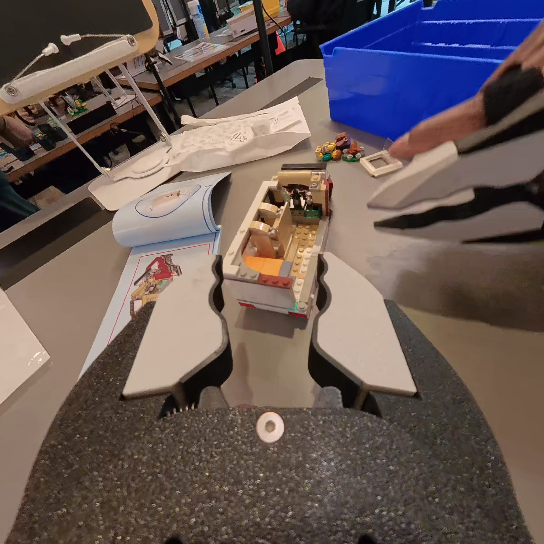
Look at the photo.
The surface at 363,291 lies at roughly 9.6 centimeters from the camera.
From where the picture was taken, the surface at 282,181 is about 22.4 centimeters away.
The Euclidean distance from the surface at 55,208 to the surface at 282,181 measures 47.9 centimeters.
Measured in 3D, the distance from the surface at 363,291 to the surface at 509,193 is 12.3 centimeters.
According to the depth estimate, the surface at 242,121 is 49.1 centimeters from the camera.
